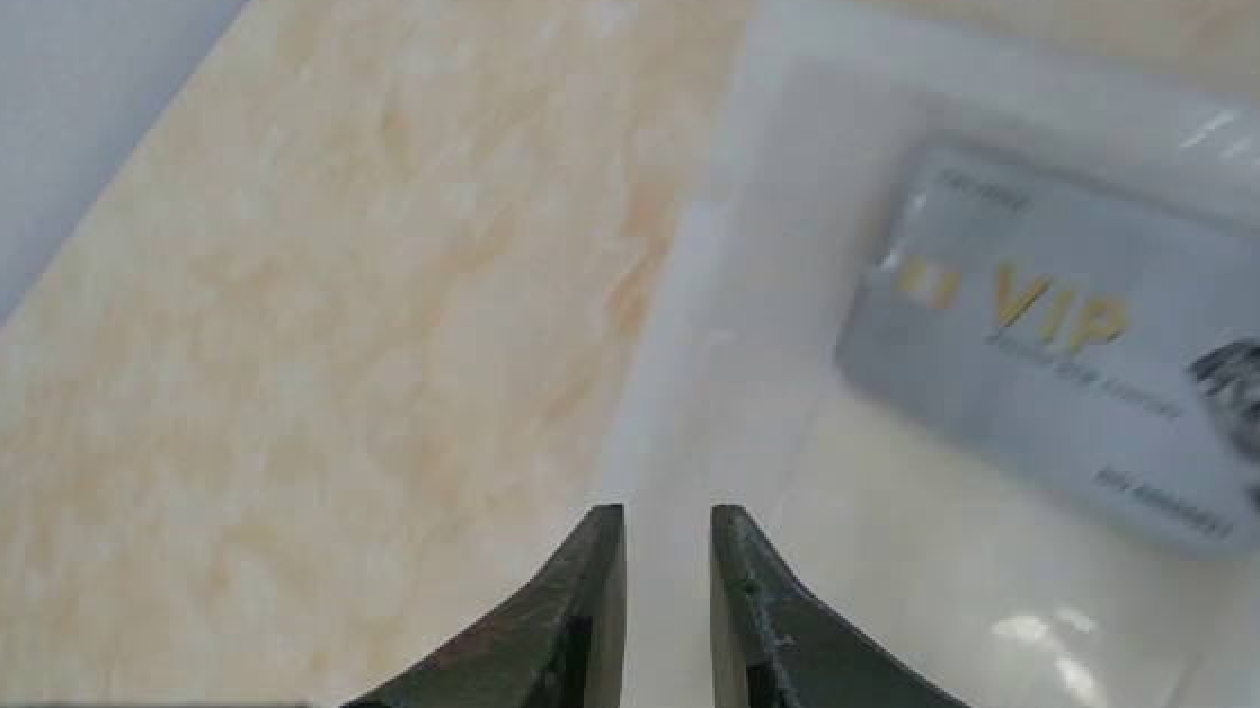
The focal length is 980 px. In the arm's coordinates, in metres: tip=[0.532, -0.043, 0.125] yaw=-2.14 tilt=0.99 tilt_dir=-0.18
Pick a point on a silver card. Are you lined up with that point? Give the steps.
Silver card: at (1112, 341)
Spot straight below the gripper: (877, 480)
Gap right in the image ≈ 0.056 m
Gap up in the image ≈ 0.030 m
Image right, in the arm's axes = (cos(yaw), sin(yaw)) = (cos(-2.14), sin(-2.14)) = (-0.539, -0.842)
Image up, in the arm's axes = (-sin(yaw), cos(yaw)) = (0.842, -0.539)
Move = gap right × image right + gap up × image up = 0.056 × (-0.539, -0.842) + 0.030 × (0.842, -0.539) = (-0.005, -0.063) m
New position = tip + move = (0.532, -0.043) + (-0.005, -0.063) = (0.527, -0.106) m
Length of the move = √((-0.005)² + (-0.063)²) = 0.063 m
Lined up (within 0.02 m)? 0.063 ≥ 0.02, so no
